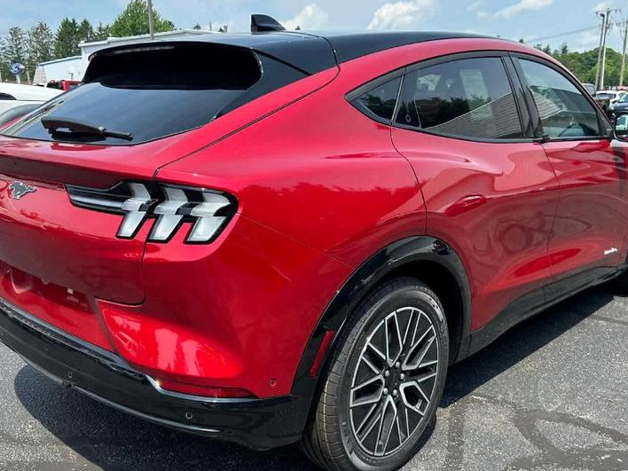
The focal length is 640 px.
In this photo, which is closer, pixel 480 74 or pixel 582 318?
pixel 480 74

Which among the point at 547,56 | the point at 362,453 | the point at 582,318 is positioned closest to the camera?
the point at 362,453

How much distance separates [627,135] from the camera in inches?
159

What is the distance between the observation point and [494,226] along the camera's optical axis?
2818 millimetres

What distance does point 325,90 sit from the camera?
2324 millimetres

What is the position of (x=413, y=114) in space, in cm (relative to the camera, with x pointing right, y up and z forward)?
(40, 48, 260)

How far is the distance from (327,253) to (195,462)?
115cm

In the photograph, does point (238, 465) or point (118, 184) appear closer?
point (118, 184)

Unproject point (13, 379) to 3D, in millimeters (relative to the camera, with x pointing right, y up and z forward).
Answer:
(-1557, -745, 3291)

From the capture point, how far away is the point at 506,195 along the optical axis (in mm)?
2856

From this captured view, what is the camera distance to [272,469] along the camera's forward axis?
2562 mm

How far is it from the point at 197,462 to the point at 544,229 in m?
1.98

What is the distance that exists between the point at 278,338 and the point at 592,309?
321 cm

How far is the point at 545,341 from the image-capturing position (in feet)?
12.7

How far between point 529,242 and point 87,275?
80.9 inches

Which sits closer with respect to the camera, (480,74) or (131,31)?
(480,74)

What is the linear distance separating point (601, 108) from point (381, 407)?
2.66 m

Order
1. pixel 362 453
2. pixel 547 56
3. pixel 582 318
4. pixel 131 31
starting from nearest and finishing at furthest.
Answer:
1. pixel 362 453
2. pixel 547 56
3. pixel 582 318
4. pixel 131 31

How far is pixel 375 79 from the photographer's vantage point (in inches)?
98.2

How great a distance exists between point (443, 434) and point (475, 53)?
5.80 ft

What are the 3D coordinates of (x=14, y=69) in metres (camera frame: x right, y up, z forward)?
(-14.14, 7.83, 30.49)

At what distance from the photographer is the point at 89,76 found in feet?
9.28

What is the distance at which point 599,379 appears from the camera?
134 inches
